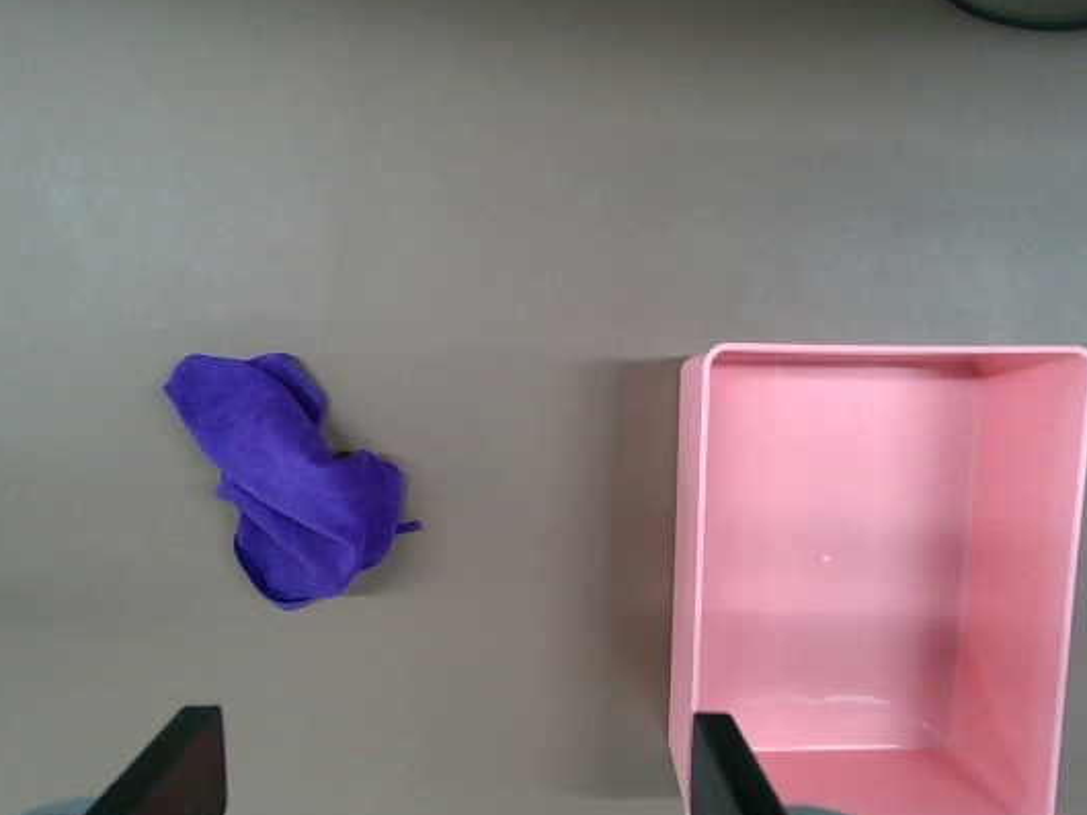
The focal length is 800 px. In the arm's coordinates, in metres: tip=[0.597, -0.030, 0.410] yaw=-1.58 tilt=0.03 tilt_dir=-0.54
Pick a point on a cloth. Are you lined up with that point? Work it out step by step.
Cloth: pixel (318, 508)
Going straight down, the gripper lands at: (489, 468)
Gap right in the image ≈ -0.109 m
Gap up in the image ≈ -0.016 m
Image right, in the arm's axes = (cos(yaw), sin(yaw)) = (cos(-1.58), sin(-1.58)) = (-0.009, -1.000)
Image up, in the arm's axes = (-sin(yaw), cos(yaw)) = (1.000, -0.009)
Move = gap right × image right + gap up × image up = -0.109 × (-0.009, -1.000) + (-0.016) × (1.000, -0.009) = (-0.015, 0.109) m
Goal = tip + move = (0.597, -0.030) + (-0.015, 0.109) = (0.582, 0.079) m
Distance to move = √((-0.015)² + 0.109²) = 0.110 m
Lined up (within 0.02 m)? 0.110 ≥ 0.02, so no
